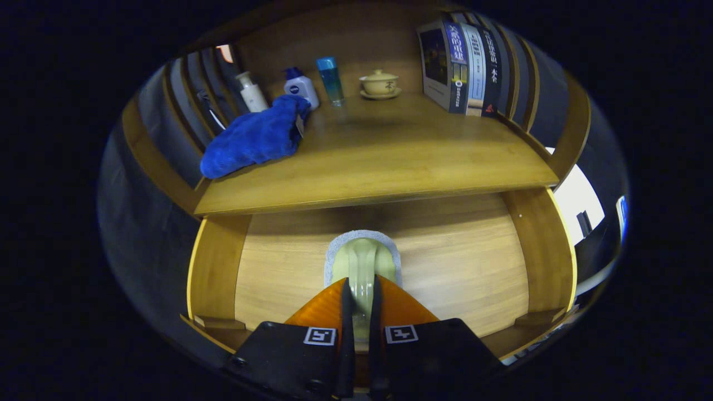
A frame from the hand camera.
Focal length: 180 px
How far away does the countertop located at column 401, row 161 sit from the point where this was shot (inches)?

Maybe 7.6 inches.

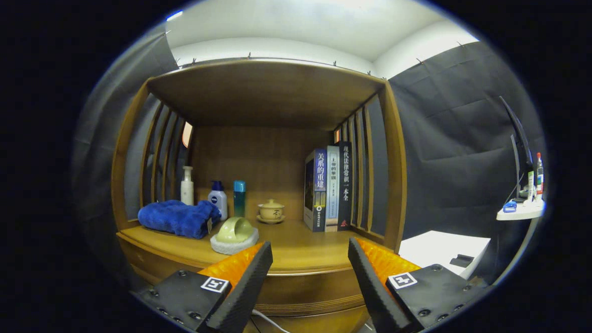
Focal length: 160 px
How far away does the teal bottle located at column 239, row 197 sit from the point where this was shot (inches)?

Maybe 19.0 inches.

